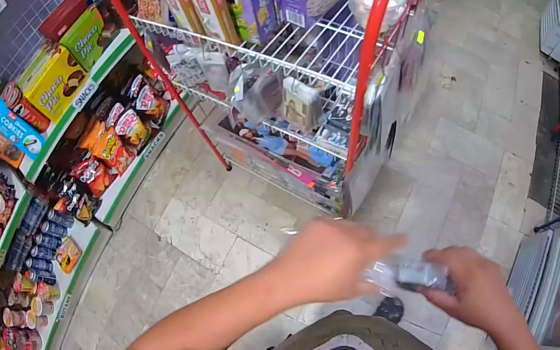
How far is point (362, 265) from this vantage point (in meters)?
0.315

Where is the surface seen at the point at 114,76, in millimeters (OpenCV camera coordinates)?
(-831, -486, 1384)

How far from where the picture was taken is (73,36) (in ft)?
3.306

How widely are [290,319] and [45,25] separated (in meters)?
1.635

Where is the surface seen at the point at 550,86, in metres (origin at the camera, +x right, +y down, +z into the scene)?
(1.782, -0.622, 1.505)

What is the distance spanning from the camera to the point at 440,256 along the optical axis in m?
0.334

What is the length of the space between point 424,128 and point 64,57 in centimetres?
168.5

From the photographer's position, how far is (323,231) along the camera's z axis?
0.322 meters

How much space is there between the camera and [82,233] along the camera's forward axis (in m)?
1.375

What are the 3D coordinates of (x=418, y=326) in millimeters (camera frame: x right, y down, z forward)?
(554, 622, 1113)

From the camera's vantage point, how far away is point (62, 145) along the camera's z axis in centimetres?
134.4

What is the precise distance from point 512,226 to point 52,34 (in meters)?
2.238

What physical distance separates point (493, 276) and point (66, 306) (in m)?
1.764

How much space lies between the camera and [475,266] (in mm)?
308

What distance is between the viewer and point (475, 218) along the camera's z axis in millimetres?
1271

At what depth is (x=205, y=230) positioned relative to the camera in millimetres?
1443
